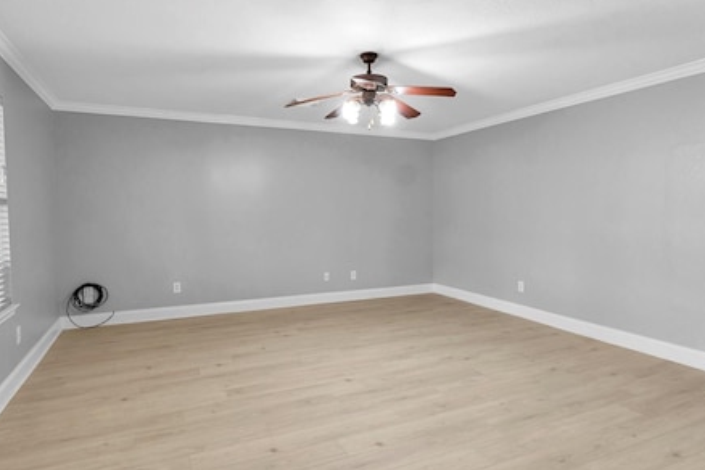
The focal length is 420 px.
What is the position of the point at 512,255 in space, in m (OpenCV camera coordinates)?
(1.87, 0.23, 4.99)

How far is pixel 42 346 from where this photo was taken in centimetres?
356

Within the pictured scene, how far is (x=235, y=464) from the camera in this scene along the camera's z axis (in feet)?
6.80

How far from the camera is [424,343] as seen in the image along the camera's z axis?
155 inches

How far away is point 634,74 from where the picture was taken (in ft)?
11.6

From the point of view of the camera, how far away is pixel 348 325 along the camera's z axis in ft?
14.8

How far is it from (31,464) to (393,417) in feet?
6.21

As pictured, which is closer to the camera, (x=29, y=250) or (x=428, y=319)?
(x=29, y=250)

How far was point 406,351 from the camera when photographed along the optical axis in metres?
3.73

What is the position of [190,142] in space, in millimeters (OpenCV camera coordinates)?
(-1845, -1059, 4748)

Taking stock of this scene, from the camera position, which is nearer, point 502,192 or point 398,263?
point 502,192

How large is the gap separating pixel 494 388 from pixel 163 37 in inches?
127

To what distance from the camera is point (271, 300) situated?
5.23 m

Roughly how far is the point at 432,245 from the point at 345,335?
2532 mm

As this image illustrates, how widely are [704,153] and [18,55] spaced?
5158 mm

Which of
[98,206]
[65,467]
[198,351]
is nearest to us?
[65,467]

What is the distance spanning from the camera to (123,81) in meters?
3.53

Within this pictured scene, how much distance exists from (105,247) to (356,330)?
2819mm

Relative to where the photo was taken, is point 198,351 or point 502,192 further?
point 502,192

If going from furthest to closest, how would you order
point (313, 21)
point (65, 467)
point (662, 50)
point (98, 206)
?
1. point (98, 206)
2. point (662, 50)
3. point (313, 21)
4. point (65, 467)

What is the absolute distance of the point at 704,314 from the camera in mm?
3370

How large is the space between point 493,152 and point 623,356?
262cm

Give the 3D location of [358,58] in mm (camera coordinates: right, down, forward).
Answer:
(39, -1273, 3023)
